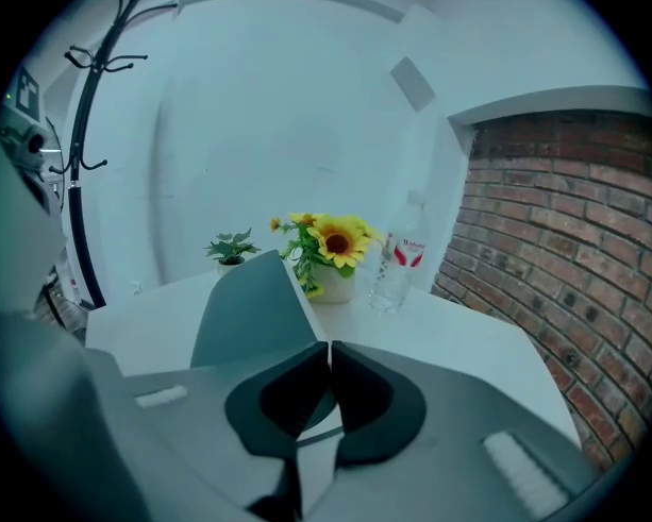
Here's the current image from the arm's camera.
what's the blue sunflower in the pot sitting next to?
The sunflower is yellow, not blue, and it sits between a small green plant and a plastic bottle.

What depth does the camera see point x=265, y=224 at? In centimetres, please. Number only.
64.7

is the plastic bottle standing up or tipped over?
Standing upright

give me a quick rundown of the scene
A white table stands near a white wall, with a small green plant, a pot of yellow flowers and a clear bottle with a red and white label on it. A chair is in front of the table, a black coat rack is on the left and a brick wall section is on the right. The black gripper fingers are at the bottom of the view.

